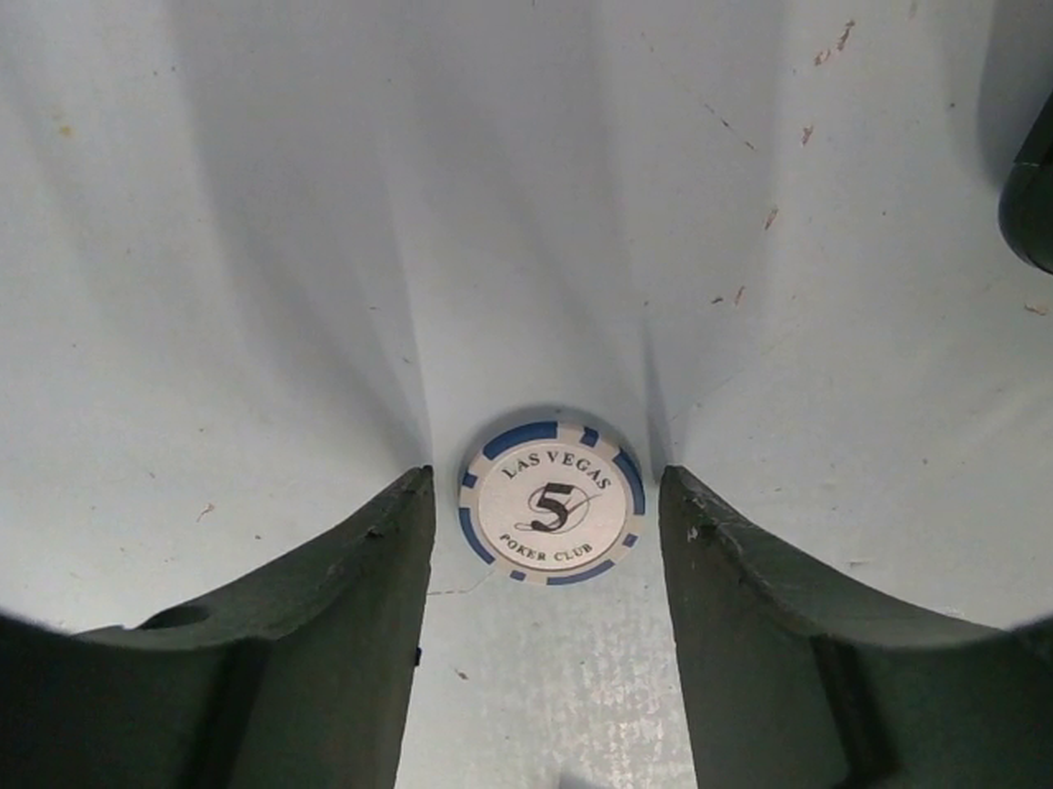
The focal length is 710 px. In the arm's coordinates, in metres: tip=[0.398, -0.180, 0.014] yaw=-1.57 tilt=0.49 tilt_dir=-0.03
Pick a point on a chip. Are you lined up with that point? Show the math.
Chip: at (552, 493)
Spot straight below the gripper: (546, 485)
Error right in the image ≈ 0.001 m
Error up in the image ≈ -0.002 m
Image right, in the arm's axes = (cos(yaw), sin(yaw)) = (cos(-1.57), sin(-1.57)) = (0.001, -1.000)
Image up, in the arm's axes = (-sin(yaw), cos(yaw)) = (1.000, 0.001)
Move = error right × image right + error up × image up = 0.001 × (0.001, -1.000) + (-0.002) × (1.000, 0.001) = (-0.002, -0.001) m
Goal = tip + move = (0.398, -0.180) + (-0.002, -0.001) = (0.396, -0.181) m
Length of the move = √((-0.002)² + (-0.001)²) = 0.002 m
Lined up (within 0.02 m)? 0.002 < 0.02, so yes
